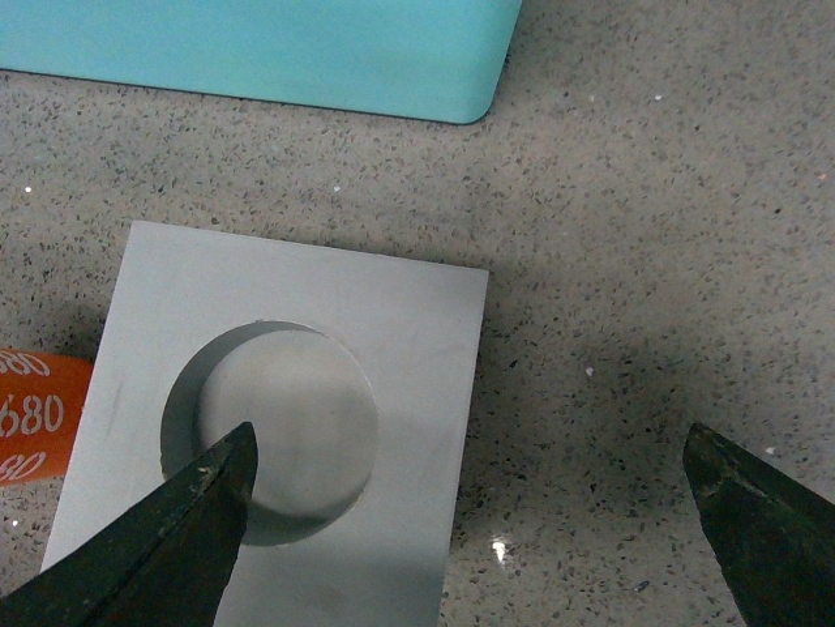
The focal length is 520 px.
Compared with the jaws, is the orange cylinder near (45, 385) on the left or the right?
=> left
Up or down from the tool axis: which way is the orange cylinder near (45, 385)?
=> down
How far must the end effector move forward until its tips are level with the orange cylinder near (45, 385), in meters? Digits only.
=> 0.056
